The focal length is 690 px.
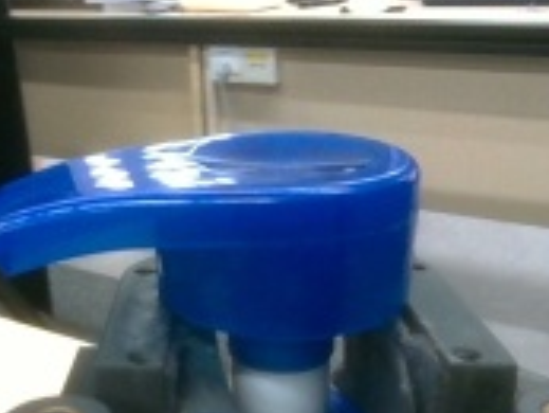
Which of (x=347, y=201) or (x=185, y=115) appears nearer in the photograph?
(x=347, y=201)

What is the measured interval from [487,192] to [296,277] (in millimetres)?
1508

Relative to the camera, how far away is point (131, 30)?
4.017ft

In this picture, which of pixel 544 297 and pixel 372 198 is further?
pixel 544 297

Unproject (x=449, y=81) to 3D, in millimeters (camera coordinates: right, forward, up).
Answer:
(350, 1466, 252)

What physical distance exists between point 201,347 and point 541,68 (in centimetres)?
142.1

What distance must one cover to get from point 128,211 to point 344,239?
24mm

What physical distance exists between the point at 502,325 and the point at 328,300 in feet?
5.915

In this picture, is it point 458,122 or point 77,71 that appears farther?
point 77,71

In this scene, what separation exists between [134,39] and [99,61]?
680 millimetres

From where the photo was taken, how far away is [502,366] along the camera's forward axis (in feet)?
0.252

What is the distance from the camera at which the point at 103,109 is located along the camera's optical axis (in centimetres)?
190.8

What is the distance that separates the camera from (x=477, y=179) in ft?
4.980

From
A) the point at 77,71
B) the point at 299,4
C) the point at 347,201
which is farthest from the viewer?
the point at 77,71

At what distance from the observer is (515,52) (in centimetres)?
94.3

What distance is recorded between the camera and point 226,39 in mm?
1155

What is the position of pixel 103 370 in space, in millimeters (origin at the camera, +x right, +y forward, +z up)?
(-19, 74, -18)

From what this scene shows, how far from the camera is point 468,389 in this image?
7.7 cm

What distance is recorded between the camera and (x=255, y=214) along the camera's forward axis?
7.5cm

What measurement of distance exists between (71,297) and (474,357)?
1.894 metres

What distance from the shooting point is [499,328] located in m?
1.759

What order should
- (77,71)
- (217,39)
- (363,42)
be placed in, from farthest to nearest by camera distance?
(77,71) → (217,39) → (363,42)

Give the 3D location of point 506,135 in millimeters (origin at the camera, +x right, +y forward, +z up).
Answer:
(464, 1459, 141)
